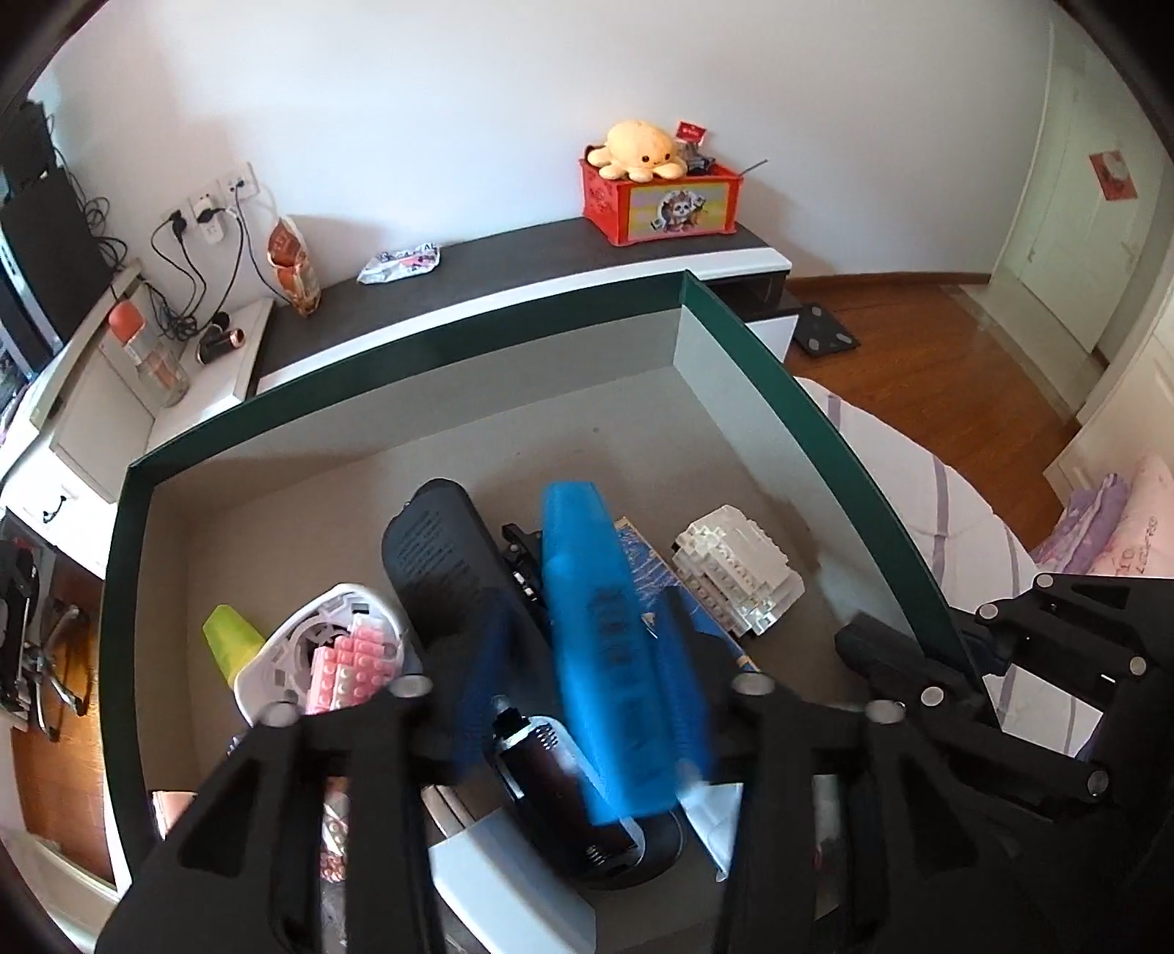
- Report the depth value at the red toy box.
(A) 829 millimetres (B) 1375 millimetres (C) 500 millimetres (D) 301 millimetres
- A
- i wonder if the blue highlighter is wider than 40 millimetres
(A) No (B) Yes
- A
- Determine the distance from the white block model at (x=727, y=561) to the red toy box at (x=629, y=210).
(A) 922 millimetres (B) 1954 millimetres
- A
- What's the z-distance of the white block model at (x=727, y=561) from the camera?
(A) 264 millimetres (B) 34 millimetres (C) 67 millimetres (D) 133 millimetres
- D
